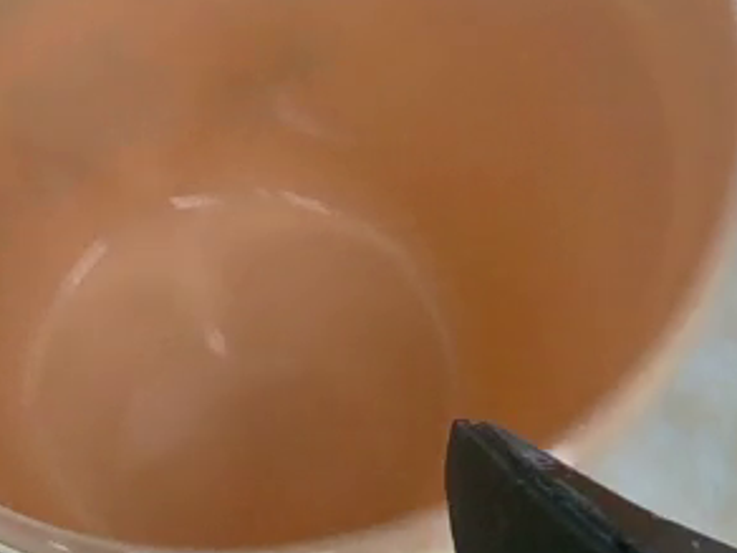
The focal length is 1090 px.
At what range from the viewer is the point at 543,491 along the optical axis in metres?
0.121

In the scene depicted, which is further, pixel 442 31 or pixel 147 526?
pixel 147 526

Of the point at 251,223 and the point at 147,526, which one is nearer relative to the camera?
the point at 147,526

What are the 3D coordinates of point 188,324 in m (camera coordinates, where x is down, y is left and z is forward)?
(0.021, 0.080, 0.475)

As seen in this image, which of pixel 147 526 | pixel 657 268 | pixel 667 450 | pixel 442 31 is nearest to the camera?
pixel 657 268

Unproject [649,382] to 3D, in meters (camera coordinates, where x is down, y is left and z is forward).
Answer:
(0.022, -0.055, 0.236)

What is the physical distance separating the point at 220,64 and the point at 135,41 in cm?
3.9

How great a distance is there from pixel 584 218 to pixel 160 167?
0.653 feet

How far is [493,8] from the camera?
1.151ft

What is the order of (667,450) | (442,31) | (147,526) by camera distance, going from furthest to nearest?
(667,450) → (147,526) → (442,31)

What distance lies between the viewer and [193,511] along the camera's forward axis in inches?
17.71

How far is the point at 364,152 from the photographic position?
45.5 centimetres

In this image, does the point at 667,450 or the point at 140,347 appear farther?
the point at 667,450

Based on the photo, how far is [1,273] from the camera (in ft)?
1.377

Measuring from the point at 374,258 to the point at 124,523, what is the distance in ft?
0.514

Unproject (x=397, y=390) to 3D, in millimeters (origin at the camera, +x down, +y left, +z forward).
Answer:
(48, -10, 469)

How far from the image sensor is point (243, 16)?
405 millimetres

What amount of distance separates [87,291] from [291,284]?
0.091m

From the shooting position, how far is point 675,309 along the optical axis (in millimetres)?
249

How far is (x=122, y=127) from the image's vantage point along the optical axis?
1.431 feet

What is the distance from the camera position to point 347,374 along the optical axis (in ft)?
1.546

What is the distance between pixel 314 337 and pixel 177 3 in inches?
6.16

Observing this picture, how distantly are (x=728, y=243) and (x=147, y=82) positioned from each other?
0.802 feet
